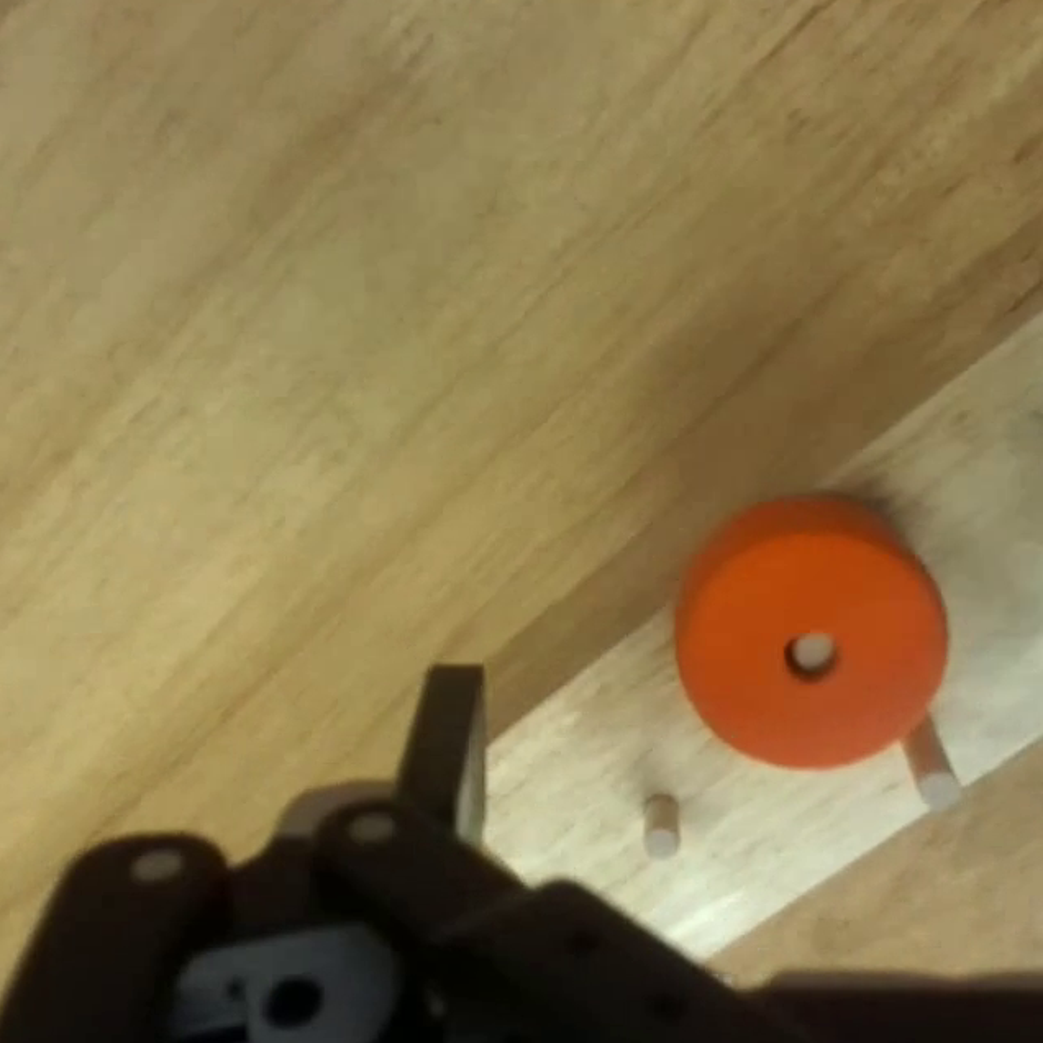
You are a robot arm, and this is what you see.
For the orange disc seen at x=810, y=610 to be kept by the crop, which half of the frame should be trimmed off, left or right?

Left.

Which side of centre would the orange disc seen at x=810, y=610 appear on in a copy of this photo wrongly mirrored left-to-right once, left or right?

Left.

